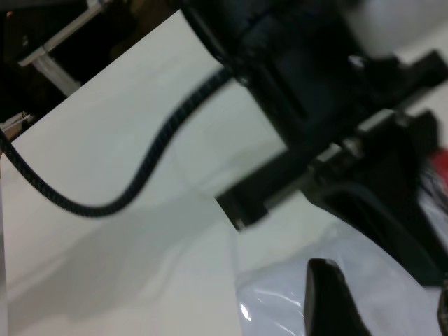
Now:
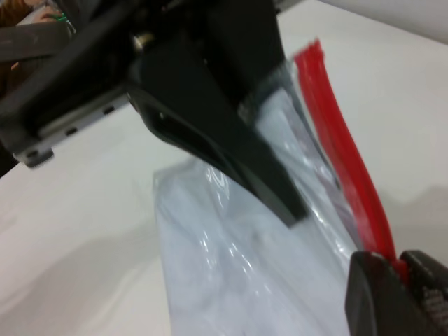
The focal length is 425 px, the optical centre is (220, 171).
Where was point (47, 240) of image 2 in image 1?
[86, 230]
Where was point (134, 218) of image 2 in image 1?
[186, 218]
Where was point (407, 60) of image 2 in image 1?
out of view
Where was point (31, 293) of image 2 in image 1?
[73, 287]
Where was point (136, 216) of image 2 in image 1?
[187, 217]
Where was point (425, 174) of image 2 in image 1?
out of view
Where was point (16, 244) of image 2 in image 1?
[51, 230]
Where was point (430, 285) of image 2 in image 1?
on the gripper
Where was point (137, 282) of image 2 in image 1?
[195, 291]
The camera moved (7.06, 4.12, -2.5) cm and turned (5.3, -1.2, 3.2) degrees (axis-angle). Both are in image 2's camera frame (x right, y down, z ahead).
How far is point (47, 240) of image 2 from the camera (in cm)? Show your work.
In image 1: (86, 230)
Lens distortion: small
Without the rotation = (86, 230) rotated by (-5.3, 1.2, -3.2) degrees = (98, 277)
Shift in x = 98 - 47 = 51 px
Pixels from centre = 98 - 220 = -122 px
Depth = (focal length · move right - pixels from centre · move ahead) / shift = (425 · 7.06 - (-122) · (-2.5)) / 51 = (3000.5 - 305) / 51 = 2695.5 / 51 = 52.9 cm
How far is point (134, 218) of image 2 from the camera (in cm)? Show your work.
In image 1: (186, 218)
Lens distortion: small
Without the rotation = (186, 218) rotated by (-5.3, 1.2, -3.2) degrees = (198, 260)
Shift in x = 198 - 134 = 64 px
Pixels from centre = 198 - 220 = -22 px
Depth = (focal length · move right - pixels from centre · move ahead) / shift = (425 · 7.06 - (-22) · (-2.5)) / 64 = (3000.5 - 55) / 64 = 2945.5 / 64 = 46.0 cm
